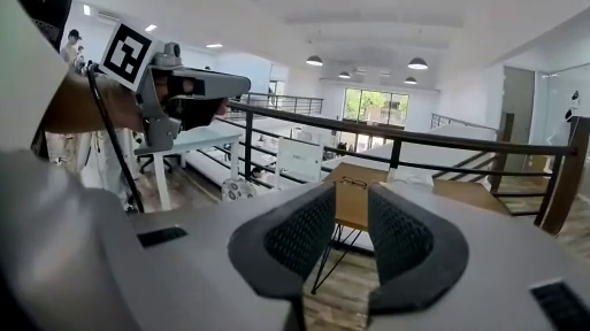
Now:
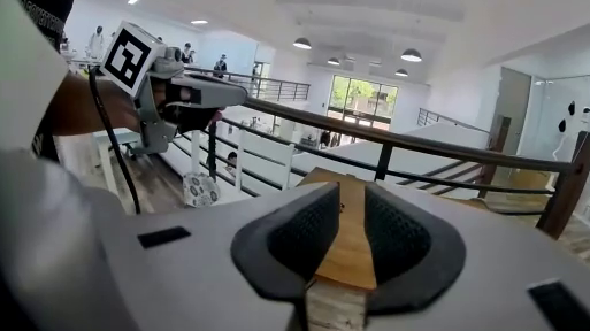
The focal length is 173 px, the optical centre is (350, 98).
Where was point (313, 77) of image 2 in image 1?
[326, 92]
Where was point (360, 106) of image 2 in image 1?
[373, 116]
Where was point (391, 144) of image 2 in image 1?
[400, 139]
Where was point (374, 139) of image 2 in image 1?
[384, 136]
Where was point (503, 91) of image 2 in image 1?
[507, 89]
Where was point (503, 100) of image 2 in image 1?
[508, 98]
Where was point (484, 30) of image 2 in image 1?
[483, 33]
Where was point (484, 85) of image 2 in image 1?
[488, 85]
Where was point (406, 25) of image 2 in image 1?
[410, 36]
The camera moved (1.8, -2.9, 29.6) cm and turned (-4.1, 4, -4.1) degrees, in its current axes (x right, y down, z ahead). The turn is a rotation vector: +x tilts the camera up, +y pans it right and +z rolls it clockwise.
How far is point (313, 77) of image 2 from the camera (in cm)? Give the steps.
Same point in image 1: (326, 92)
Lens distortion: small
Corrected for the turn = (326, 92) rotated by (4.1, -4, 4.1) degrees = (314, 77)
Disparity in x = 314 − 313 = 1 px, too small to triangulate
Depth by eye ≈ 790.9 cm
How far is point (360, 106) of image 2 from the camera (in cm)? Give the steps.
Same point in image 1: (373, 116)
Lens distortion: small
Corrected for the turn = (373, 116) rotated by (4.1, -4, 4.1) degrees = (360, 105)
Disparity in y = 105 − 106 = -1 px, too small to triangulate
Depth by eye ≈ 779.1 cm
